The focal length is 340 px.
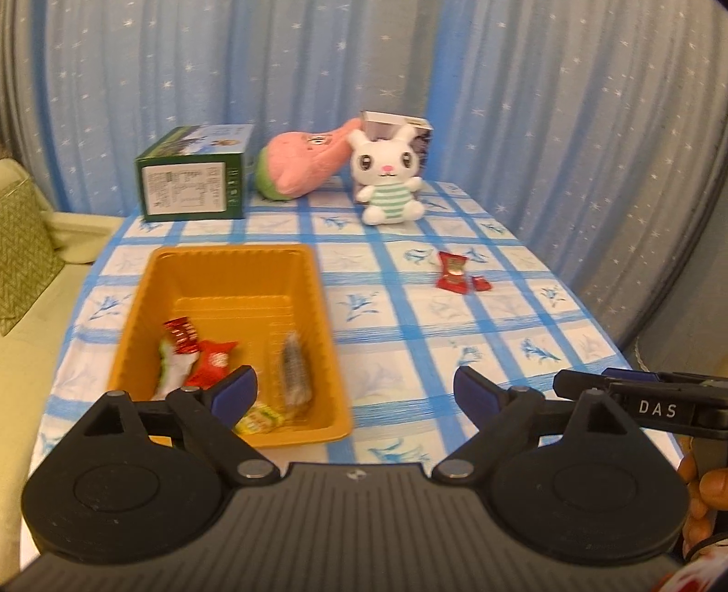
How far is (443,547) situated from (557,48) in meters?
1.04

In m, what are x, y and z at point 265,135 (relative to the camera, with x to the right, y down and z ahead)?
(-0.269, -0.437, 0.837)

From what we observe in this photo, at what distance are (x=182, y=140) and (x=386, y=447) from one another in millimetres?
642

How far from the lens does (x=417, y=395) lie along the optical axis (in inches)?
14.49

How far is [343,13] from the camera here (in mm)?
652

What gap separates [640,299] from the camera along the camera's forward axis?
1.06 meters

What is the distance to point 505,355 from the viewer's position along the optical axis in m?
0.43

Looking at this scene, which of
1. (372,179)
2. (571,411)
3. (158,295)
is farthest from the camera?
(372,179)

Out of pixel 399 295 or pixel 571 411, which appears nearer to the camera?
pixel 571 411

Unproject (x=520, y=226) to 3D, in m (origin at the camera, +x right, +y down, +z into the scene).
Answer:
(0.480, -0.209, 0.959)

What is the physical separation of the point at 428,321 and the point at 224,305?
0.28 metres

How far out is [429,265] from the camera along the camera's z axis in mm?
563

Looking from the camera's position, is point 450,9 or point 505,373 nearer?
point 505,373

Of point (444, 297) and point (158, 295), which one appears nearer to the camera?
point (158, 295)

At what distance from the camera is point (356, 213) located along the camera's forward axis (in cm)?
66.7

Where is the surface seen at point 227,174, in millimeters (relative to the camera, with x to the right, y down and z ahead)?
(-237, -211, 536)

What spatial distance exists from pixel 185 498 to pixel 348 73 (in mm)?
928

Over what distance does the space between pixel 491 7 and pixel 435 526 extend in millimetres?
1000

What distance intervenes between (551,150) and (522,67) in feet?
0.81

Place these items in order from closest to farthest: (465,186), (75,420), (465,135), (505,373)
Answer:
1. (75,420)
2. (505,373)
3. (465,135)
4. (465,186)

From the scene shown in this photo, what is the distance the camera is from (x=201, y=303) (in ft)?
1.37

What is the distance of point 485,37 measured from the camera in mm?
657

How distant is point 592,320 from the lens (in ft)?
1.68
